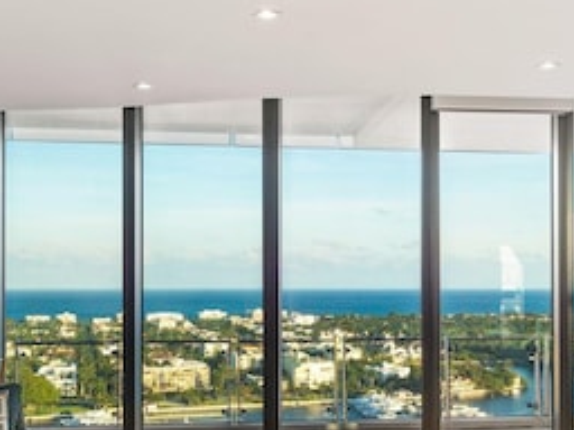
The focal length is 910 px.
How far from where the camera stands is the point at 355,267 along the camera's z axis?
6.64 metres

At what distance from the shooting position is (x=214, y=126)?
6970 mm

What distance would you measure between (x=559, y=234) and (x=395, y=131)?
140 cm

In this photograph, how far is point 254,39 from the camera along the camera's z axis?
4785 mm

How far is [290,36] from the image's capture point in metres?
4.73

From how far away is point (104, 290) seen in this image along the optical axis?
716 cm

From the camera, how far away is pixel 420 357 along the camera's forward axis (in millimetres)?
6500

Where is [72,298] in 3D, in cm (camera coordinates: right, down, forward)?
(-167, 67, 721)

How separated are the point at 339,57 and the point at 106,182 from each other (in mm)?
2762

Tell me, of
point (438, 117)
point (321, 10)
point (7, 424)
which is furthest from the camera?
point (438, 117)

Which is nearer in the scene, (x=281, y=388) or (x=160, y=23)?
(x=160, y=23)

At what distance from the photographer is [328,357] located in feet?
21.9

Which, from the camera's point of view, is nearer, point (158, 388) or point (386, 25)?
point (386, 25)

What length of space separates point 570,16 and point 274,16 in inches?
54.6

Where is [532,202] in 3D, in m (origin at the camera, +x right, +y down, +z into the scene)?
(1.79, -0.09, 6.58)

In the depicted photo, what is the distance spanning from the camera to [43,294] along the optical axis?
7.27 meters

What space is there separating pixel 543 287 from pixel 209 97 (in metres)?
2.75

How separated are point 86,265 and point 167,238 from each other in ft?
2.33

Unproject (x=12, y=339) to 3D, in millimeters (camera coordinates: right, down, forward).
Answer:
(-2185, 999, 7330)

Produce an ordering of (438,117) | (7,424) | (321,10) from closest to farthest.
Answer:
(321,10) < (7,424) < (438,117)

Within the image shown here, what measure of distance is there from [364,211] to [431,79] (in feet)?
4.18

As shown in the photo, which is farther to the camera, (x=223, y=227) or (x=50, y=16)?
(x=223, y=227)

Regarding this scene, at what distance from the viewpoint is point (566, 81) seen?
5669mm
